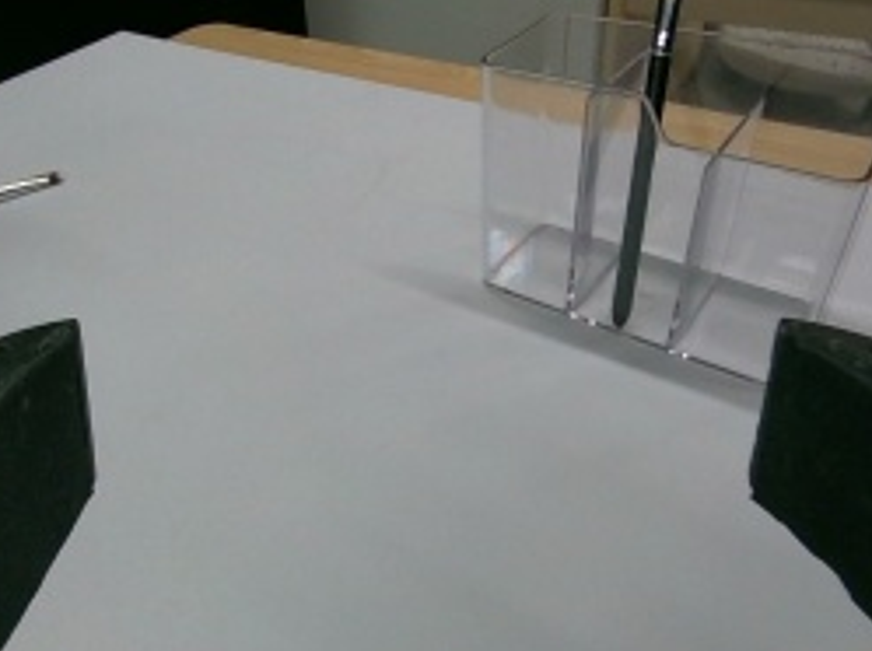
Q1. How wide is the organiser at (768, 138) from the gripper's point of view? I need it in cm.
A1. Around 13 cm, I'd say.

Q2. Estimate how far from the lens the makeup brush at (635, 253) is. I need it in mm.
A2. It's roughly 276 mm from the lens.

